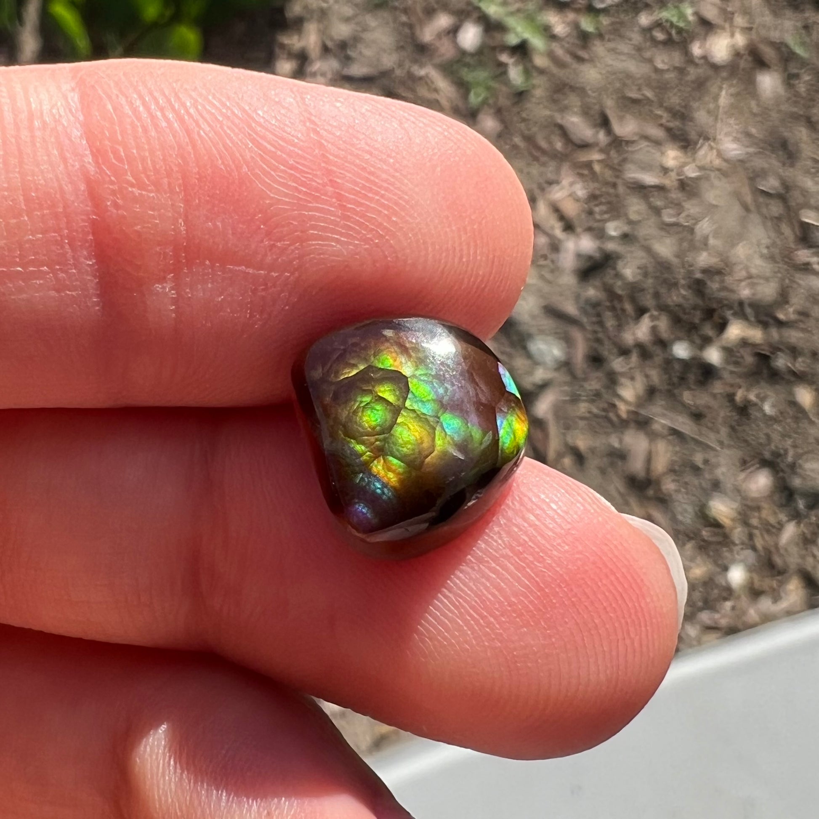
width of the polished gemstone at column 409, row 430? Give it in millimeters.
Around 12 mm.
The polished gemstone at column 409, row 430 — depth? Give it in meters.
Around 0.071 m.
